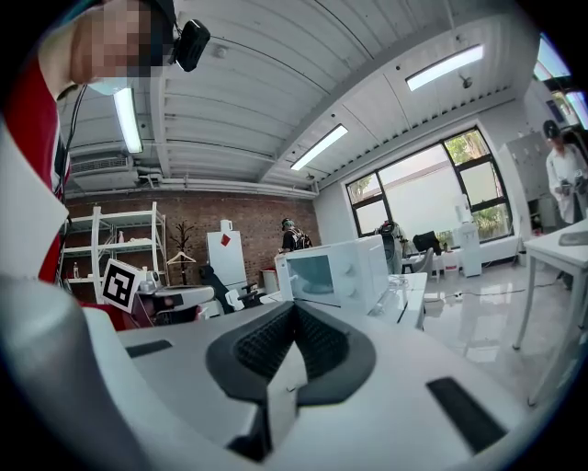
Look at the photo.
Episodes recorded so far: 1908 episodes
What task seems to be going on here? Someone seems to be using a gripper near a microwave, but the exact task isn't clear.
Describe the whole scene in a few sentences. A gripper with dark, ridged jaws is seen up close in a bright room with a brick wall, large windows and long ceiling lights. A white microwave stands beyond the gripper, with white shelving and a coat rack further back. A person in red is close by on the left, and another person in a white top stands on the far right.
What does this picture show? It shows a wide-angle view past a gripper's dark jaws into a bright workspace with a white microwave, shelves, tables and a few people.
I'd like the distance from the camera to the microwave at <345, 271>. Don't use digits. Forty-one centimetres
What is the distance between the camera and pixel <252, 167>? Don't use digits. Two hundred sixty-nine centimetres
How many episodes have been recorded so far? So far, 1908 episodes have been recorded.
